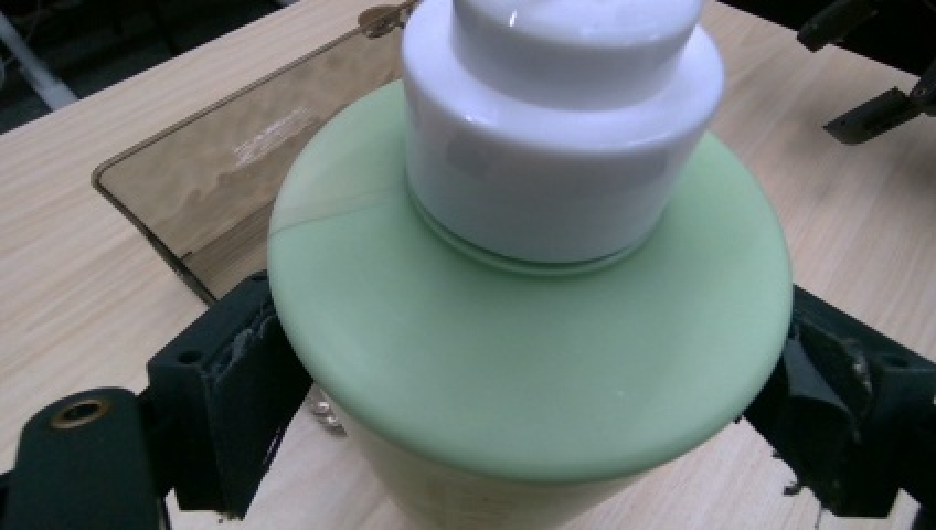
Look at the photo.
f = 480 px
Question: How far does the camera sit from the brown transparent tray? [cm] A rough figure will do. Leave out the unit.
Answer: 27

